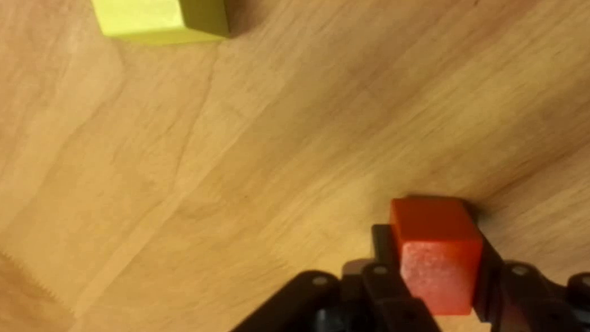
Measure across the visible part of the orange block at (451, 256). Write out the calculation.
Actual size ≈ 2.7 cm
Edge pixels: (399, 256), (480, 256)
Size in the image = 480 − 399 = 81 px
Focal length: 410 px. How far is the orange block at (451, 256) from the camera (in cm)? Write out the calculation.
Distance = focal length × actual size ÷ size in the image = 410 × 2.7 ÷ 81 = 13.7 cm
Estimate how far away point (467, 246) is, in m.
0.136
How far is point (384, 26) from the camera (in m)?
0.144
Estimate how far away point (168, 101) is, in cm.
18.2
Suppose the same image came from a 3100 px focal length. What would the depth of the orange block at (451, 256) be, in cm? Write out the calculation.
Distance = focal length × actual size ÷ size in the image = 3100 × 2.7 ÷ 81 = 103.3 cm
